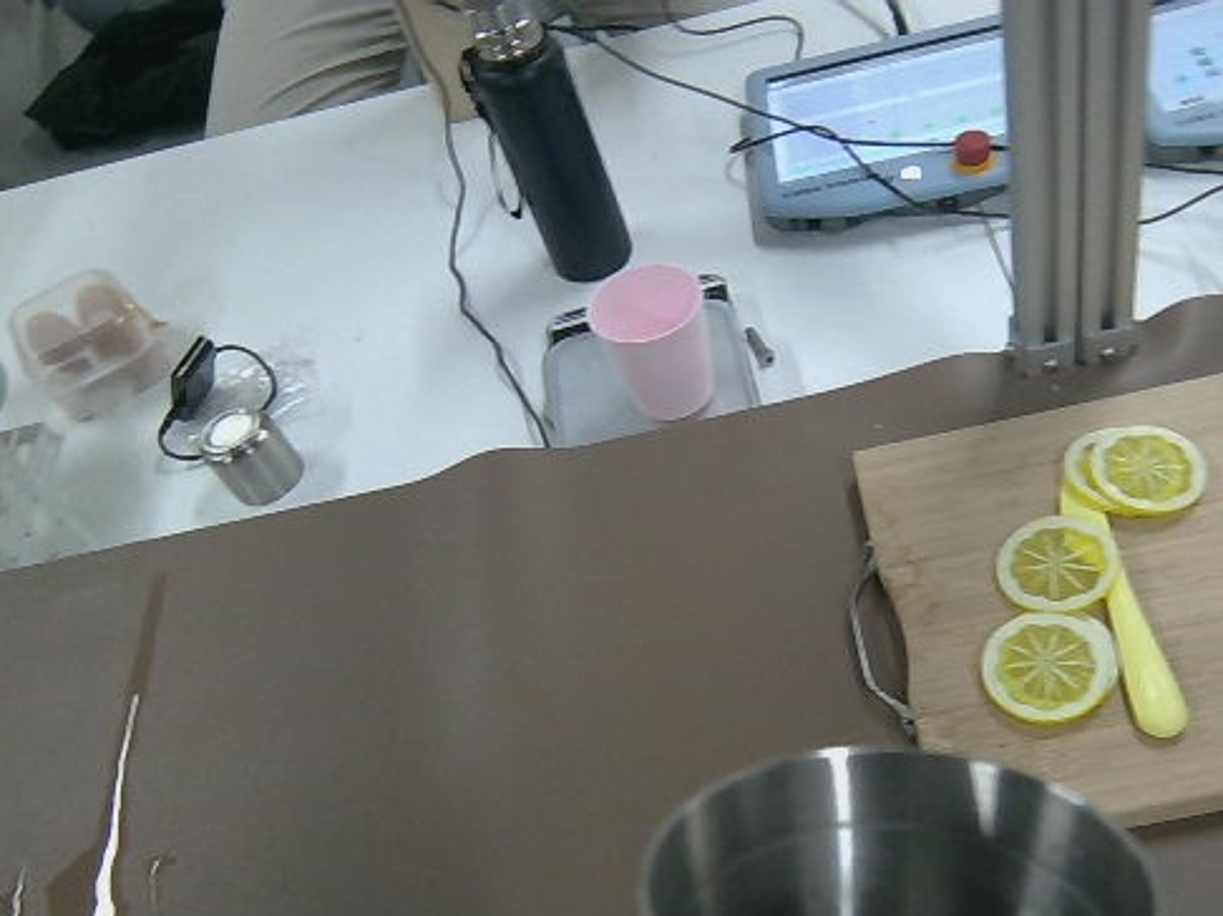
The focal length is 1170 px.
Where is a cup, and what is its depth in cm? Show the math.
Position in the image: (645, 313)
Endpoints: (610, 350), (707, 334)
Size in pixels = √((707 − 610)² + (350 − 334)²) = 98 px
Physical size ≈ 6.2 cm
Depth = focal length × physical size ÷ size in pixels = 1170 × 6.2 ÷ 98 = 74.0 cm
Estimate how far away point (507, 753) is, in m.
0.587
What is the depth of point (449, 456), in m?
0.877
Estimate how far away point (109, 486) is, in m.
0.923
